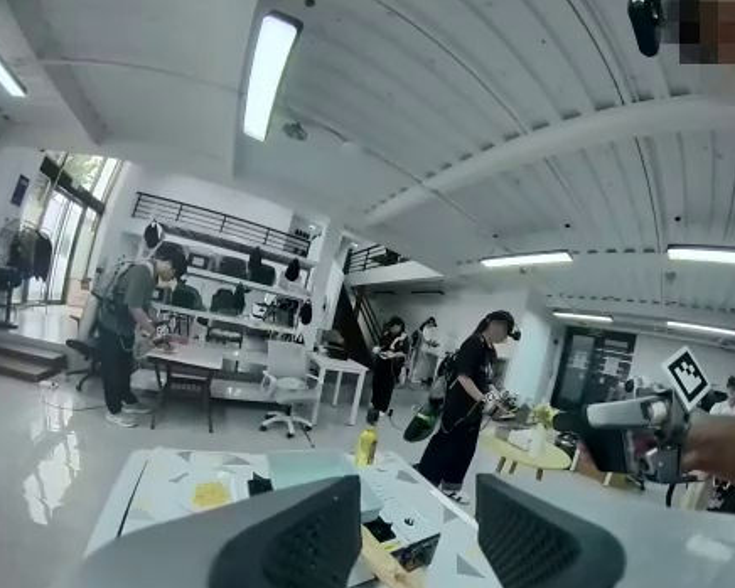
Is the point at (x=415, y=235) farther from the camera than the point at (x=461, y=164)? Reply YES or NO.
YES

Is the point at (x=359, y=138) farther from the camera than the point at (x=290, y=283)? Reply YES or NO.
NO

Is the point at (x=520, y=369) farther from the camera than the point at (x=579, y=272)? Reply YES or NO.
YES

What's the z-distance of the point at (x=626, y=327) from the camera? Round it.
~351 cm

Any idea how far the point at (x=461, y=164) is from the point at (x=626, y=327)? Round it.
~479 cm

